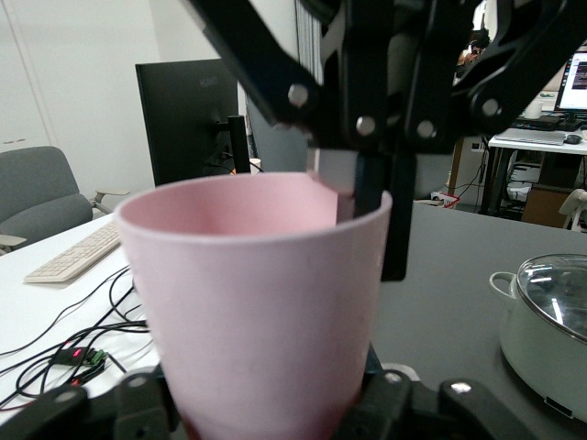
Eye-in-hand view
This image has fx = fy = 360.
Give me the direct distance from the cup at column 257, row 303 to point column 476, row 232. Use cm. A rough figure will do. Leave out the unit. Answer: 102
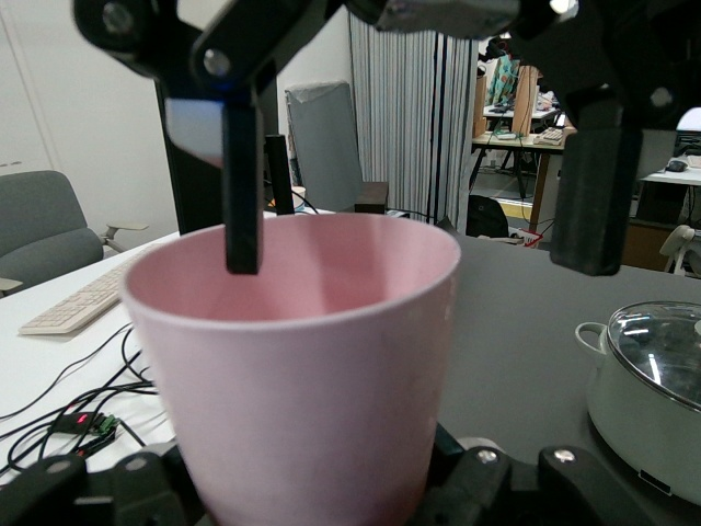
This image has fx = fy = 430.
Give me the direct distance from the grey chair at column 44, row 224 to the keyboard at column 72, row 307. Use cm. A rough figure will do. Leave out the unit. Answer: 95
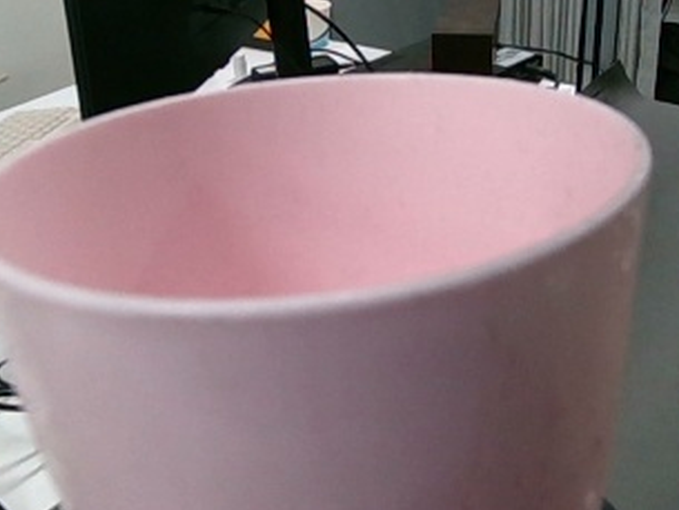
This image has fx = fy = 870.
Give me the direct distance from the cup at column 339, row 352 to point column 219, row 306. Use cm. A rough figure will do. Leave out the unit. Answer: 1
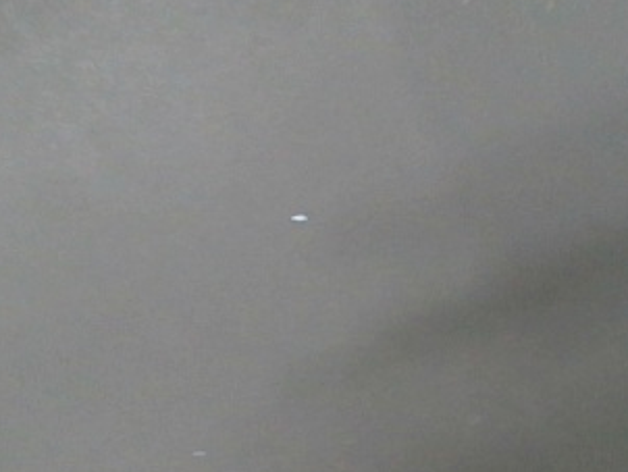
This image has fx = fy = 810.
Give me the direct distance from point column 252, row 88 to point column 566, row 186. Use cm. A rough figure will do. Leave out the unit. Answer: 22
